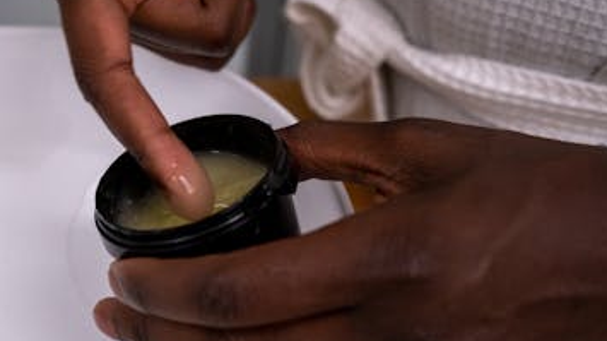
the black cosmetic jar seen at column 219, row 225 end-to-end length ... 6.7 cm
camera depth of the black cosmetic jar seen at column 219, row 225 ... 38.6 cm
